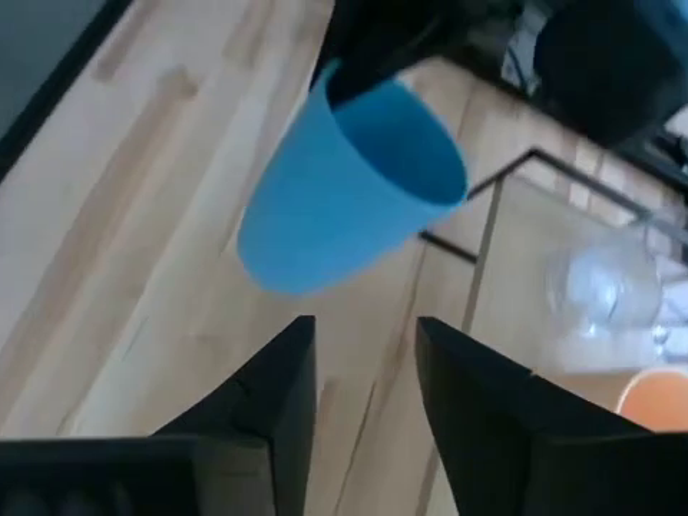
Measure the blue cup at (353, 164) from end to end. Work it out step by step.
Actual size ≈ 11.1 cm
Edge pixels: (238, 243), (430, 112)
Apparent size = √((430 - 238)² + (243 - 112)²) = 232 px
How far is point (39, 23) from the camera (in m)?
0.43
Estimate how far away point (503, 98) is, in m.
0.59
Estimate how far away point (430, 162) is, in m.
0.22
